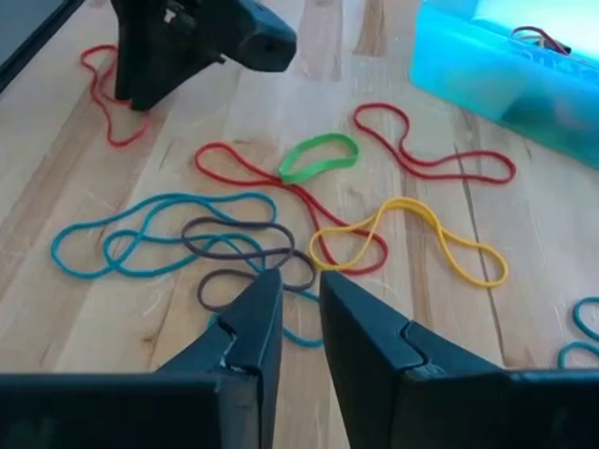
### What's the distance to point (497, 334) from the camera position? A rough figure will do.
About 22 centimetres

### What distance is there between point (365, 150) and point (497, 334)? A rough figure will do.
About 15 centimetres

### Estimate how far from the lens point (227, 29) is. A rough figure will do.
About 24 centimetres

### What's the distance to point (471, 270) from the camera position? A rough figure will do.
About 25 centimetres

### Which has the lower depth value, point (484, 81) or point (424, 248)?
Point (424, 248)

